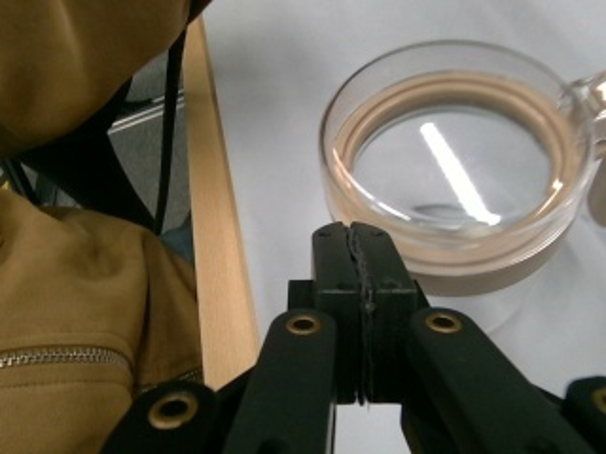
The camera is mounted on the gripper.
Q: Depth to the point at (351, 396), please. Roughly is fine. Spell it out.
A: eight centimetres
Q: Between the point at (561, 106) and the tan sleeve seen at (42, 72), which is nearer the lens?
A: the point at (561, 106)
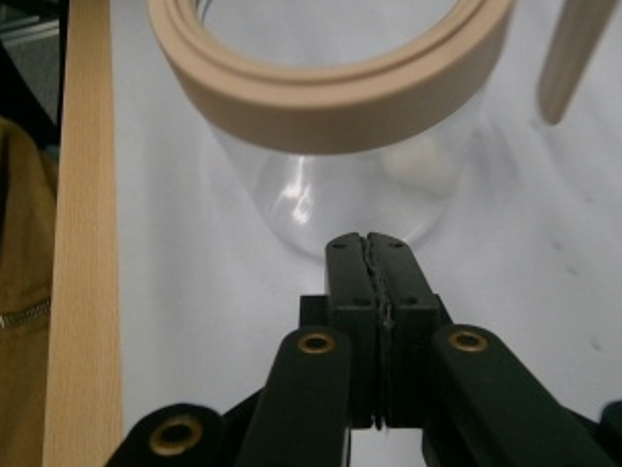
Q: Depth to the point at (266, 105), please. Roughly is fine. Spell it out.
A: eight centimetres
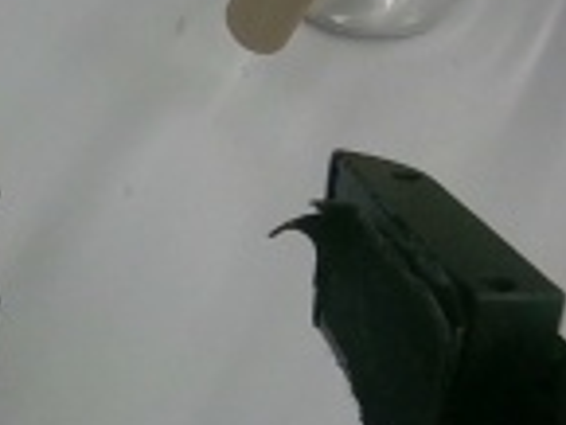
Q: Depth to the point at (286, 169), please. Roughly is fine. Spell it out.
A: twenty-four centimetres
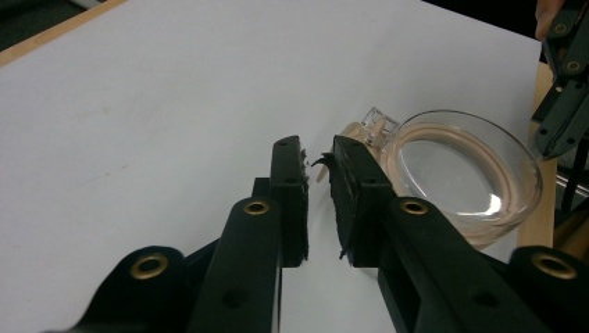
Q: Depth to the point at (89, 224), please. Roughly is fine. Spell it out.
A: twenty-three centimetres
